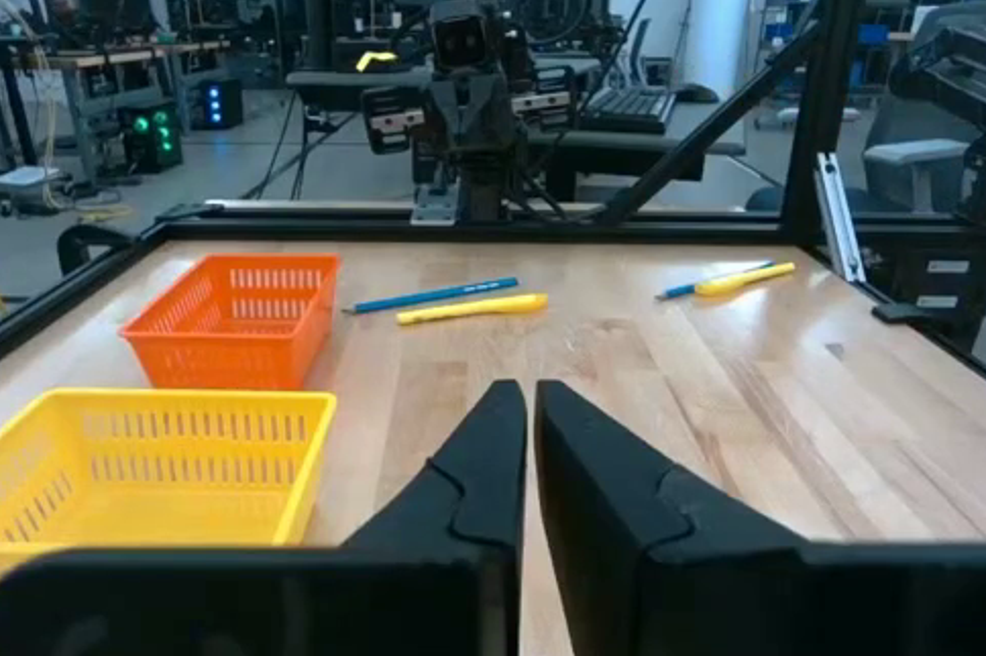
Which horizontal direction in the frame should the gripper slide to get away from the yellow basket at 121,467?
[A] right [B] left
A
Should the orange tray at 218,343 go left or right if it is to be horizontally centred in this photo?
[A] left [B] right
B
